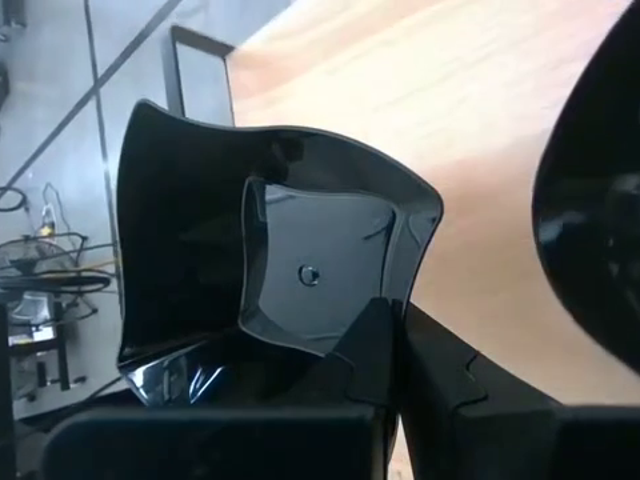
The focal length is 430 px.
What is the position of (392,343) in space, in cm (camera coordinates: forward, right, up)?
(8.0, 1.4, -1.9)

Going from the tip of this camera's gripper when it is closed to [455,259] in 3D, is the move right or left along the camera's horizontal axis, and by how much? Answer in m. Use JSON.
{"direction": "right", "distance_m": 0.028}

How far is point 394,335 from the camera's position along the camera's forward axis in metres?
0.084

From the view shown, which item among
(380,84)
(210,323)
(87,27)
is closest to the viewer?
(210,323)

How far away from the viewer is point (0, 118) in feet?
11.998

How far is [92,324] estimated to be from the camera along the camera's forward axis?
2.734 m

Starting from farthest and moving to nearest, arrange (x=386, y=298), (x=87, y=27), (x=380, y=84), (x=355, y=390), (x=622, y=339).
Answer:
(x=87, y=27), (x=380, y=84), (x=386, y=298), (x=622, y=339), (x=355, y=390)

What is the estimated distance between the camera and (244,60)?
213mm

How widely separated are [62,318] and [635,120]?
3439mm

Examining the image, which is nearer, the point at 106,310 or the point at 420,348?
the point at 420,348

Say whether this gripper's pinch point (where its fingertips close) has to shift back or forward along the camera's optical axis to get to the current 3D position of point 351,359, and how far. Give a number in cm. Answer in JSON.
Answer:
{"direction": "back", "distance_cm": 3.6}

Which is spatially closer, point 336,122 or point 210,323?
point 210,323

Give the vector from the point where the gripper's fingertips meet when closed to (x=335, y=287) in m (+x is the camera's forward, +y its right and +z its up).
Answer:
(0.016, -0.014, 0.006)

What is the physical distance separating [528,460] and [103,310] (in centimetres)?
295.5

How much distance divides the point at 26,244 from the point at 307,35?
12.609 feet

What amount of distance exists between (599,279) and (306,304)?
3.06 inches

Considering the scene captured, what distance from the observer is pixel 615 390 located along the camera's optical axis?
0.113m

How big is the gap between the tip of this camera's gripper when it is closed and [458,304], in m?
0.047

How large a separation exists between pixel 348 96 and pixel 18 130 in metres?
4.031

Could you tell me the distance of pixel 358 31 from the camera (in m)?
0.167

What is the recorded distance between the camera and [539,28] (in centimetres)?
12.2

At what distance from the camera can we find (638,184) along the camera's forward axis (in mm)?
89

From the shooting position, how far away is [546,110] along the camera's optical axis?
12.2 centimetres

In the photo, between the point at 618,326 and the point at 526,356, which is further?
the point at 526,356

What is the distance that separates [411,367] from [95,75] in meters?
2.993

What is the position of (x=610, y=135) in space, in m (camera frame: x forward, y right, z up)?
(0.089, 0.063, 0.023)

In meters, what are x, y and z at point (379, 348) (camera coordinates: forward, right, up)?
(0.076, 0.011, -0.019)
